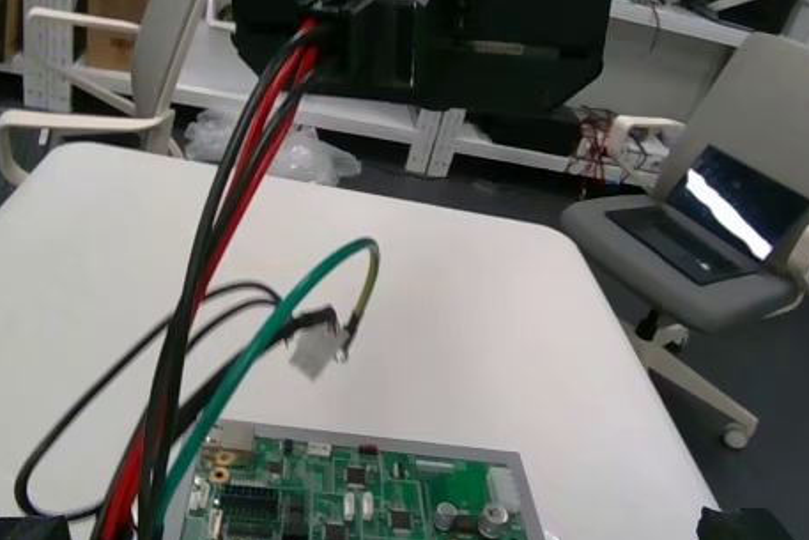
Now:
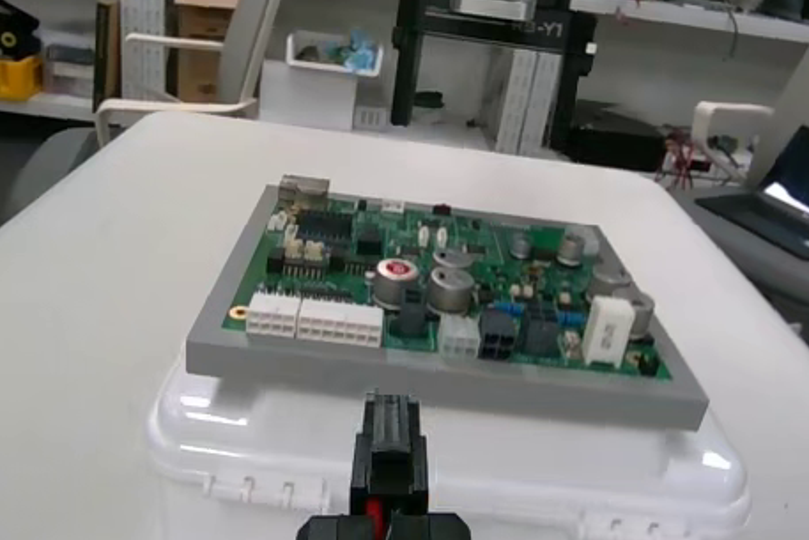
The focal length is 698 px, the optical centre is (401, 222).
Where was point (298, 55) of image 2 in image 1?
[219, 14]
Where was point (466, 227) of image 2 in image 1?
[391, 474]
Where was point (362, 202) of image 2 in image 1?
[287, 443]
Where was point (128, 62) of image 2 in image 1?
[31, 9]
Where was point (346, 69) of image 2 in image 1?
hidden
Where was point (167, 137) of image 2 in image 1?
[75, 189]
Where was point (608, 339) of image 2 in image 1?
out of view
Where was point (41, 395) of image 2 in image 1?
out of view
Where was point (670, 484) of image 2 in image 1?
out of view
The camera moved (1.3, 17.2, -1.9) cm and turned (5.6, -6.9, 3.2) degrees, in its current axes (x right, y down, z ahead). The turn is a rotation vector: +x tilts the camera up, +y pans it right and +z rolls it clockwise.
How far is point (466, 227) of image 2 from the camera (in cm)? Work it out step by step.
Match in image 1: (391, 474)
Lens distortion: small
With the camera's turn undone = (391, 474) rotated by (-5.6, 6.9, -3.2) degrees = (494, 554)
Disparity in y = 554 - 227 = 327 px
Pixels from centre = 554 - 222 = 332 px
Depth = (focal length × move down - pixels from centre × move ahead) / disparity = (698 × 17.2 - 332 × (-1.9)) / 327 = (12005.6 - (-630.8)) / 327 = 12636.4 / 327 = 38.6 cm
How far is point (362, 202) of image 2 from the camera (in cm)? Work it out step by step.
Match in image 1: (287, 443)
Lens distortion: small
With the camera's turn undone = (287, 443) rotated by (-5.6, 6.9, -3.2) degrees = (384, 522)
Disparity in y = 522 - 202 = 320 px
Pixels from centre = 522 - 222 = 300 px
Depth = (focal length × move down - pixels from centre × move ahead) / disparity = (698 × 17.2 - 300 × (-1.9)) / 320 = (12005.6 - (-570)) / 320 = 12575.6 / 320 = 39.3 cm
